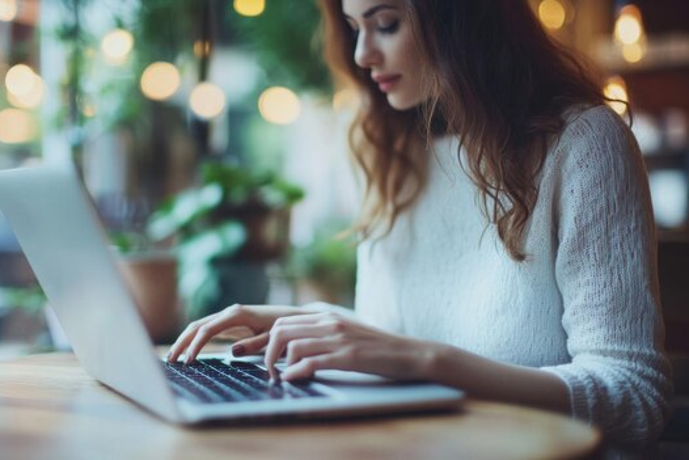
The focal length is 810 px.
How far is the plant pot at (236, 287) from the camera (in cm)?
332.8
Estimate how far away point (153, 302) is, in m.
3.096
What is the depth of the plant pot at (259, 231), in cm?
327.0
